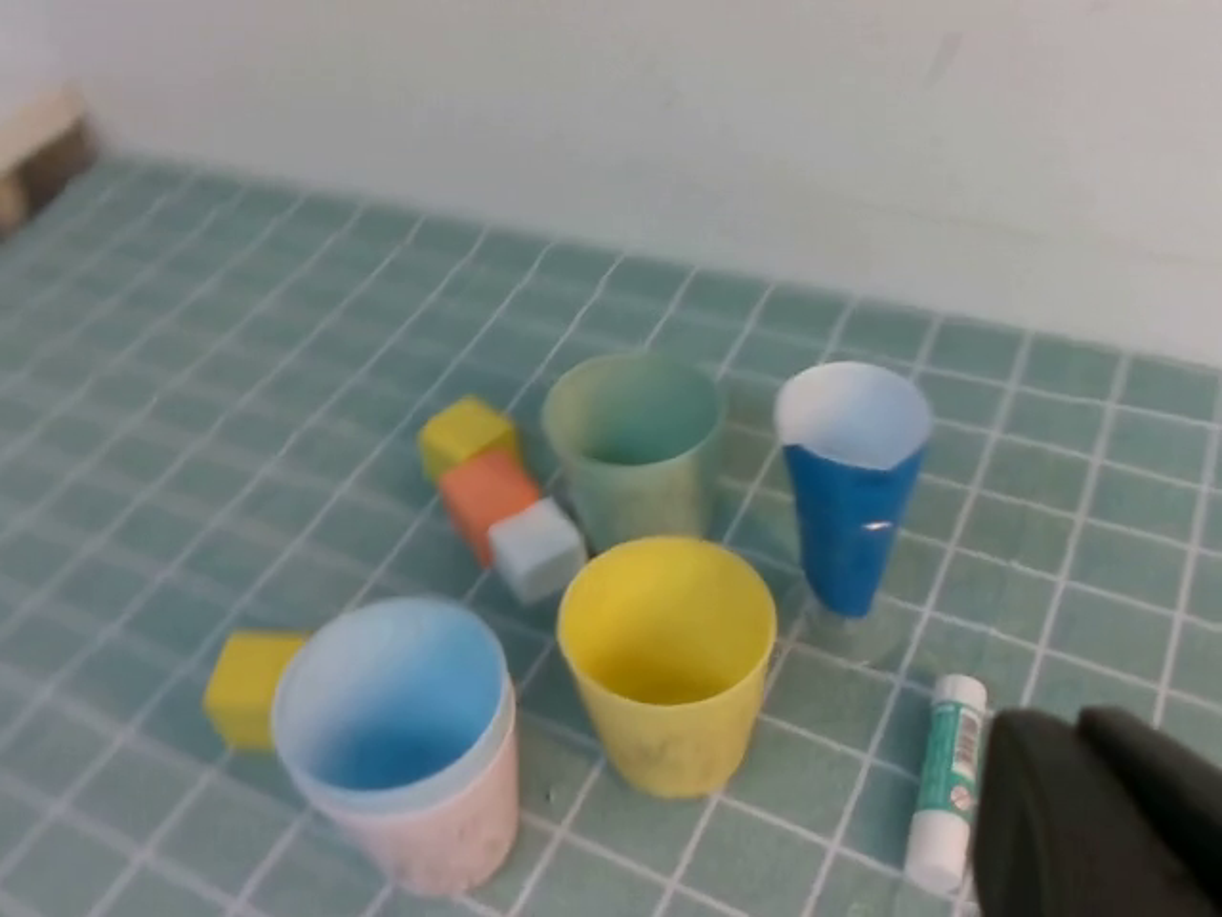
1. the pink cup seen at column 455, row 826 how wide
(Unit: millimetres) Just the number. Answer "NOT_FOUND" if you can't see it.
81
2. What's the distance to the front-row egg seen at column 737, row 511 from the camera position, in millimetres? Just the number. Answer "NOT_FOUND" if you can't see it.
NOT_FOUND
